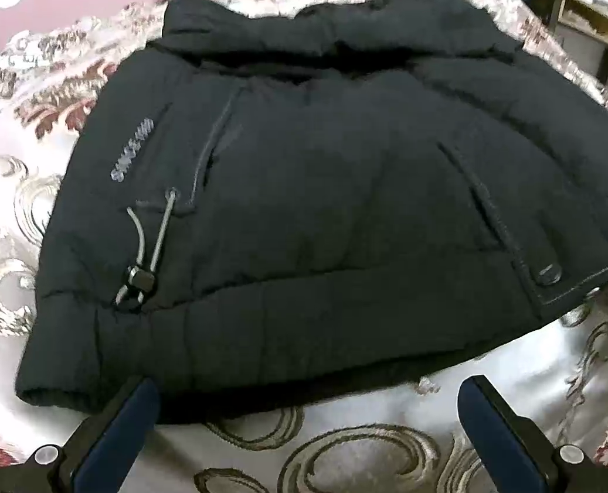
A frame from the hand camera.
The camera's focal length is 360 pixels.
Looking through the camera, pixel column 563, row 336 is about 18.5 cm away.
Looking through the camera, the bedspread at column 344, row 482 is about 13.8 cm away.
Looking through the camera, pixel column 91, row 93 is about 26.7 cm away.
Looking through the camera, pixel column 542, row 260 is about 15.3 cm away.
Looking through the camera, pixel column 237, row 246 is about 15.3 cm away.
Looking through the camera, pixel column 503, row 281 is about 14.9 cm away.
